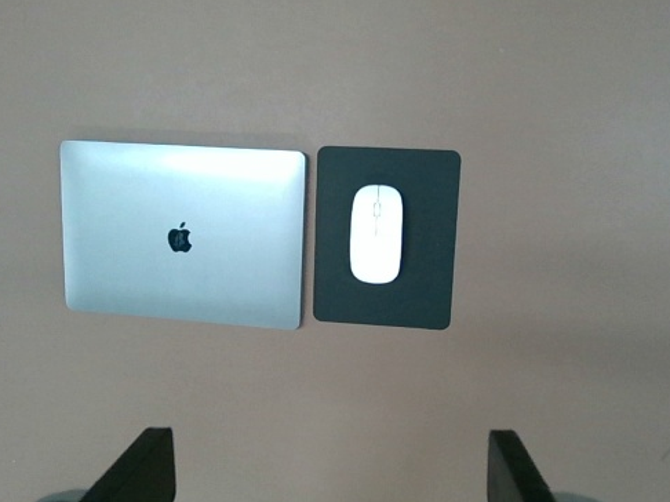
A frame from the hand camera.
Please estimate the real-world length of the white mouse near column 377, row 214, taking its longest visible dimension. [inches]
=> 4.5 in.
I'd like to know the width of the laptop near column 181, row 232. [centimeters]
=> 20.8 cm.
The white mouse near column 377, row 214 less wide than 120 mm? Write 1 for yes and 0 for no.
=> 1
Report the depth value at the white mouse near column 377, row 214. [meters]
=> 0.614 m.
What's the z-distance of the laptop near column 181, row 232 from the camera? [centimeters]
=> 64.1 cm.
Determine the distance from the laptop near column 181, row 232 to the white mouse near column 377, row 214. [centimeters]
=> 23.7 cm.
